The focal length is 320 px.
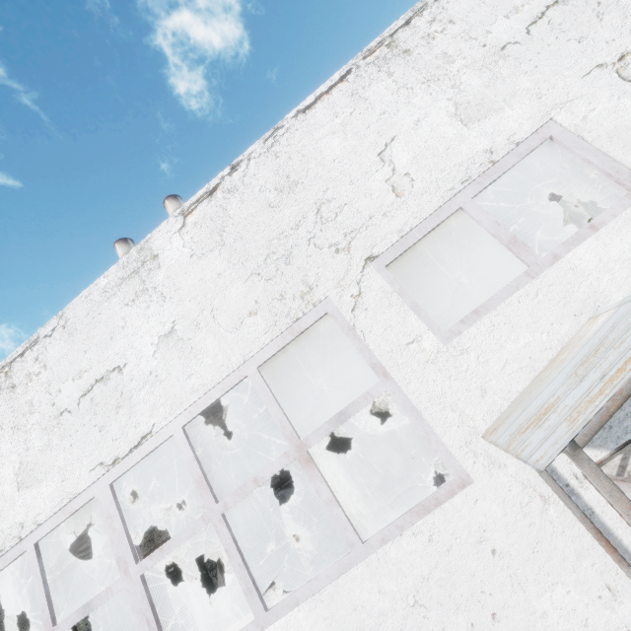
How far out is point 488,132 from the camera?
3.89m

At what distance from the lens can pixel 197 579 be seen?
1437 centimetres

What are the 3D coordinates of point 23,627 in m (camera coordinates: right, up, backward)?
(-13.79, -14.72, -14.88)

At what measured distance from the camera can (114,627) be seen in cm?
1110

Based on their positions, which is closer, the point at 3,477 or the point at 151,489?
the point at 3,477

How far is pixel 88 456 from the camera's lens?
442 centimetres

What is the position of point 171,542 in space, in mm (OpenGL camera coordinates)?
(-1748, -2750, -3818)

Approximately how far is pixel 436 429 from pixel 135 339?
4247 mm

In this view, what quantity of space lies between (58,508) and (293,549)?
7222 mm

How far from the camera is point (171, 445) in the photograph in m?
10.8

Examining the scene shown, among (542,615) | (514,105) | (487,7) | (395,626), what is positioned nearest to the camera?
(542,615)

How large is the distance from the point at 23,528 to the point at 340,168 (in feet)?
22.1

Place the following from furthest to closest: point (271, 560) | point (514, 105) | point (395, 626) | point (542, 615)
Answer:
point (271, 560) > point (514, 105) > point (395, 626) > point (542, 615)

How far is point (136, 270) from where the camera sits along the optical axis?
5008 millimetres

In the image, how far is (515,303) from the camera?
3344 millimetres

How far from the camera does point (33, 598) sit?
15.8m

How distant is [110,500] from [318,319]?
3.66m

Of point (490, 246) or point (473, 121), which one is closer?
point (473, 121)

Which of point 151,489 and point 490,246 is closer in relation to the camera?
point 490,246

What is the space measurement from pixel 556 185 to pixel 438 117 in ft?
13.2

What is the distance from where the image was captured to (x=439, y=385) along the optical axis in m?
3.36

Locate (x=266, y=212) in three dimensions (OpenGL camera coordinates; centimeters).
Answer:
(-70, 149, -455)

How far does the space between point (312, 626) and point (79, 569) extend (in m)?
23.2
